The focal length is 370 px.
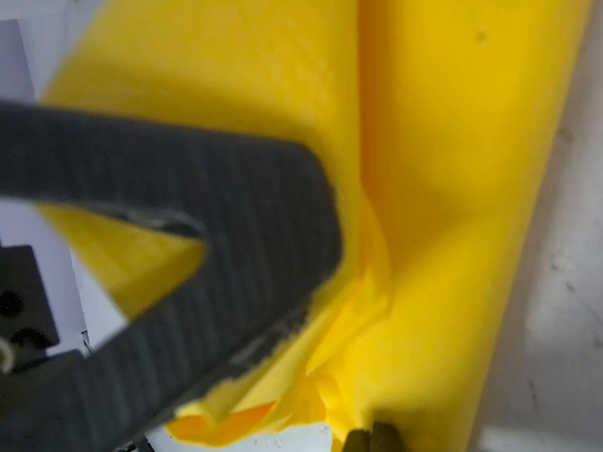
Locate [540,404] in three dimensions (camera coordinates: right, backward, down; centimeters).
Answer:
(4.9, -6.7, 3.4)

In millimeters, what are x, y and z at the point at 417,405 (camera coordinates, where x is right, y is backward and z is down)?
(27, -80, 38)

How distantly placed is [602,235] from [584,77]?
2.4cm

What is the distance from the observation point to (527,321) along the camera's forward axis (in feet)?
0.22

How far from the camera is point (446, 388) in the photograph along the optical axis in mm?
75

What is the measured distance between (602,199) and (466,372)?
41 mm

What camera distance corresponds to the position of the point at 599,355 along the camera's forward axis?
57mm

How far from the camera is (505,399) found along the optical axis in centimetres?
7.3

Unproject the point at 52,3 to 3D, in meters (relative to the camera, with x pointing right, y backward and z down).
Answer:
(-0.157, -0.278, -0.136)

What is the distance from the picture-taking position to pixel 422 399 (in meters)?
0.08

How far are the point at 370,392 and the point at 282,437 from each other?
0.297 feet

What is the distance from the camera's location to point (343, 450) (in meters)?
0.08

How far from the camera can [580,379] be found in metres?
0.06

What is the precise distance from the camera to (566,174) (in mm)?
54

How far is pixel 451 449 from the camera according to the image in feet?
0.26
